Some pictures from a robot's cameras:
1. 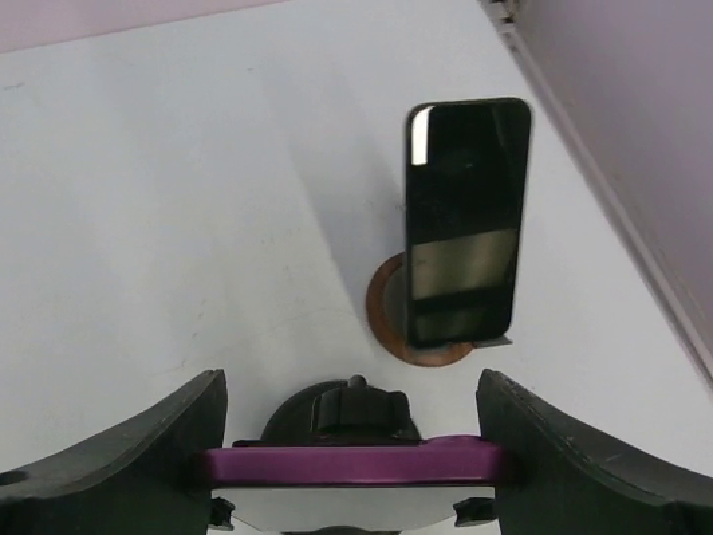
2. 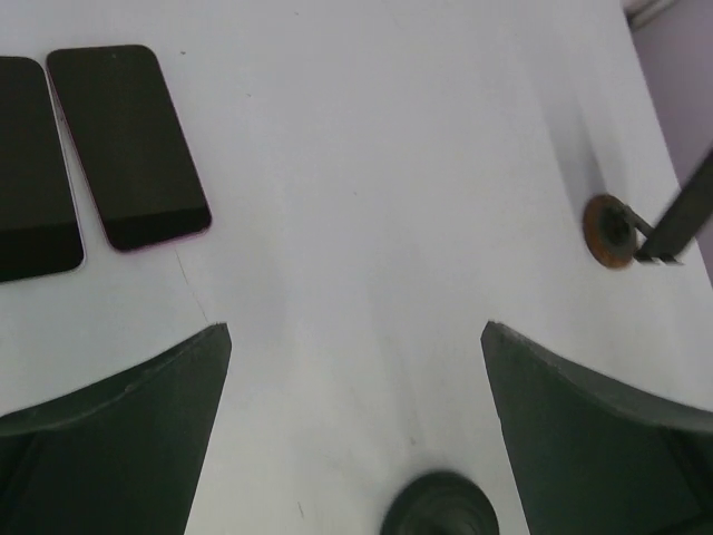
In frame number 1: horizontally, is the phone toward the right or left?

right

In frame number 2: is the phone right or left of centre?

left

